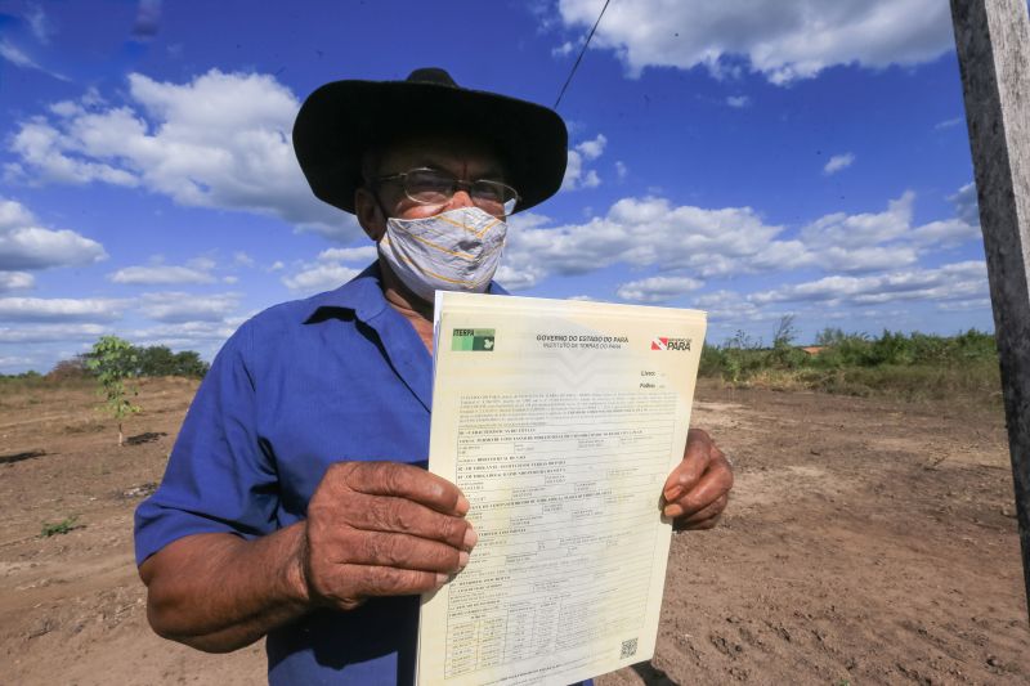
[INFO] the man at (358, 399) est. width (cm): 50
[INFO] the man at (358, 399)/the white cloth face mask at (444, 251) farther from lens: white cloth face mask
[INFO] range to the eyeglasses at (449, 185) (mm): 766
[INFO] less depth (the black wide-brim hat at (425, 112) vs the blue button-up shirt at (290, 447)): blue button-up shirt
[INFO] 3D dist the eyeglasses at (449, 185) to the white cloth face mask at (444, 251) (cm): 8
